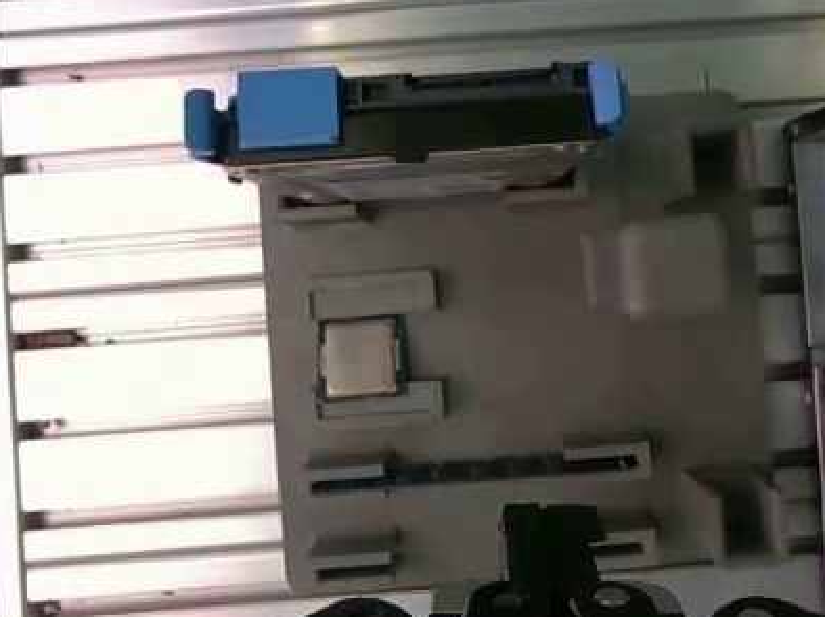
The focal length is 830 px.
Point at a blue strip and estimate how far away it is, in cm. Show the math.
Pixel: (290, 109)
Edge pixels: (235, 111), (340, 106)
Apparent span = √((340 - 235)² + (111 - 106)²) = 105 px
Physical span ≈ 2.7 cm
Distance from the camera = focal length · physical span / apparent span = 830 · 2.7 / 105 = 21.3 cm
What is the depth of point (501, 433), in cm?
36.4
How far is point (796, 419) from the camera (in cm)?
37.4
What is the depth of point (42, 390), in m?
0.367
